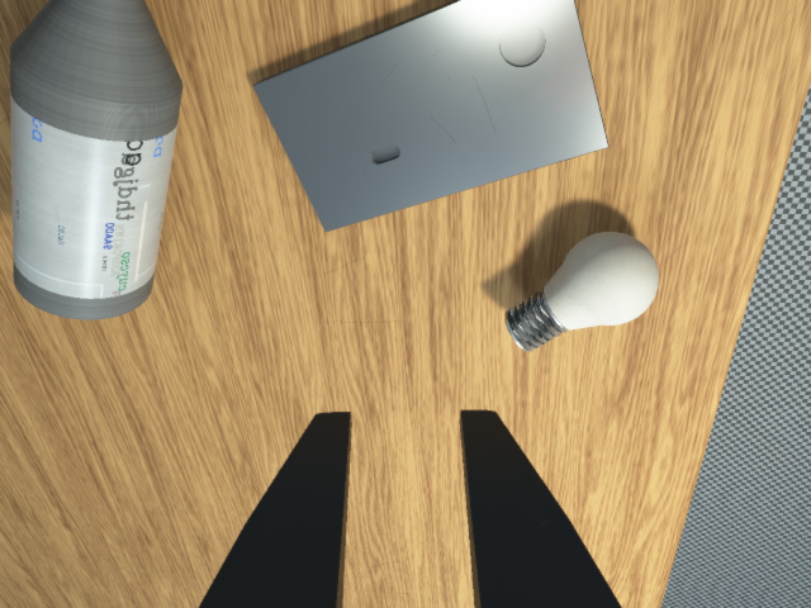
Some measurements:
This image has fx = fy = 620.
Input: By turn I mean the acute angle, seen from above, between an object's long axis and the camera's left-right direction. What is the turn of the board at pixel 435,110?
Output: 22°
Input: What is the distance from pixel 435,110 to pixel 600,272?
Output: 107 millimeters
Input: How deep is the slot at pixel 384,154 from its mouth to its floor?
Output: 4 millimeters
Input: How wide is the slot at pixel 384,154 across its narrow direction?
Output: 8 millimeters
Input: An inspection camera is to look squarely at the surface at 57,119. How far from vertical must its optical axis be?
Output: 5°
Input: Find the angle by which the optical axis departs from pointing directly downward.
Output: 35°
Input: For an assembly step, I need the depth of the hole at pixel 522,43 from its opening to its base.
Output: 4 millimeters
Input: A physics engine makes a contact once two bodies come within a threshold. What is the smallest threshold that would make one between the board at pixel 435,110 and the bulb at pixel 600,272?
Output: 39 millimeters
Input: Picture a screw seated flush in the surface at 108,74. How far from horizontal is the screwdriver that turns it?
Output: 44°
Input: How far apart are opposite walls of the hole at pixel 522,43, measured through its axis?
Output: 19 millimeters
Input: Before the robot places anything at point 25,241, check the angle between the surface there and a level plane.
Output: 23°
